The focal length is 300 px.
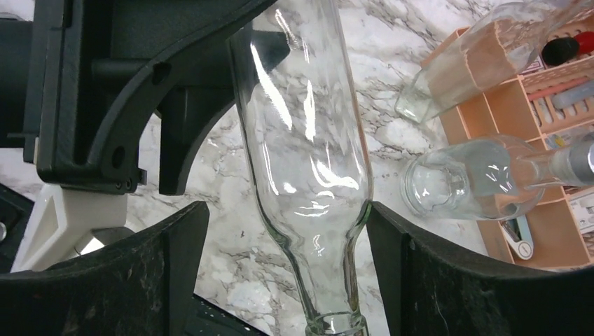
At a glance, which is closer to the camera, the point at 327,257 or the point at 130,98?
the point at 130,98

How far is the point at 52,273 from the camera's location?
6.8 centimetres

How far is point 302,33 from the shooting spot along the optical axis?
13.9cm

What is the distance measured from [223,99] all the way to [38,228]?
10.6 centimetres

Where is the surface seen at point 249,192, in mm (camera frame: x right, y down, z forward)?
(-67, 31, 410)

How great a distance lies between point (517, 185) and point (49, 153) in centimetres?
33.8

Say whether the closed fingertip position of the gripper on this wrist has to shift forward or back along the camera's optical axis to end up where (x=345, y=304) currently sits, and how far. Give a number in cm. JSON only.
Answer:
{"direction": "back", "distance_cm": 1.9}

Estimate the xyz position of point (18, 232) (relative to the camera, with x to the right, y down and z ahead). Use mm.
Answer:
(-338, 75, 363)

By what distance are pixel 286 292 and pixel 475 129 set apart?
35.0cm

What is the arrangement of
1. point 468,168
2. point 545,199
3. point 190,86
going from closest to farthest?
point 190,86, point 468,168, point 545,199

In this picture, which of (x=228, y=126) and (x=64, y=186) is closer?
(x=64, y=186)

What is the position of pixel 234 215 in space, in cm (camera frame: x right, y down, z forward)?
(-8.5, 6.1, 40.3)

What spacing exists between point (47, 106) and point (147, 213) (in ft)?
1.08

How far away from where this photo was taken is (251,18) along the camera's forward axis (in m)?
0.12

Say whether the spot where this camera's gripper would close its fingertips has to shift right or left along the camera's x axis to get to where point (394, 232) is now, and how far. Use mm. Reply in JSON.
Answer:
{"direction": "right", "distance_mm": 39}

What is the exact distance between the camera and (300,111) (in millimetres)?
136

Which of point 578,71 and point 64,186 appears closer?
point 64,186

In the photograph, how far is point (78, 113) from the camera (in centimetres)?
9.4

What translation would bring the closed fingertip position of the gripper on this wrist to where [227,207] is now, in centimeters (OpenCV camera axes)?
(-8.9, 3.1, 25.4)

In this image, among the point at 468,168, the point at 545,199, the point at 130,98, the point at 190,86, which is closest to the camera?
the point at 130,98

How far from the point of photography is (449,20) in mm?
487

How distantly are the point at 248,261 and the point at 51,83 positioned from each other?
33.8 cm

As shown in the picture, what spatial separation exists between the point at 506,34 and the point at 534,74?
20.9cm

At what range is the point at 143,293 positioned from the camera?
8.7 centimetres

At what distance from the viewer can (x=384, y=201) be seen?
0.43 meters

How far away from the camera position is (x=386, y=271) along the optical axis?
117 millimetres

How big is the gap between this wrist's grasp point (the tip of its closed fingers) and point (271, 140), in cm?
3.6
